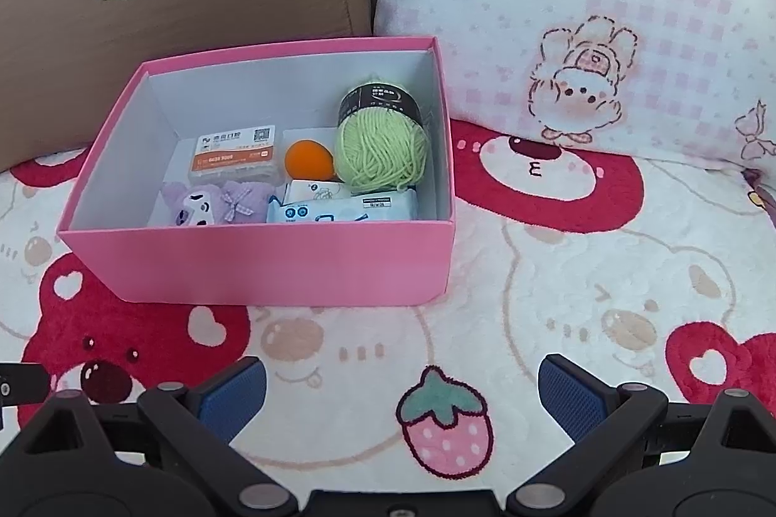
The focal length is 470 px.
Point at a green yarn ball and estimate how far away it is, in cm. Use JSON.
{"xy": [382, 149], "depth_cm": 35.1}
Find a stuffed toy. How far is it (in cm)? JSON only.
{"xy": [229, 203], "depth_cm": 37.5}
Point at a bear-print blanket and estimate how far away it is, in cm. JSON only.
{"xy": [664, 276], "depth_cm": 36.3}
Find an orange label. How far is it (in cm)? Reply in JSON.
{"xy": [208, 160], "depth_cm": 40.4}
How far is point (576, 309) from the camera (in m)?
0.352
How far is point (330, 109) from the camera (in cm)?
44.5
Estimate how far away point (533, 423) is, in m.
0.304
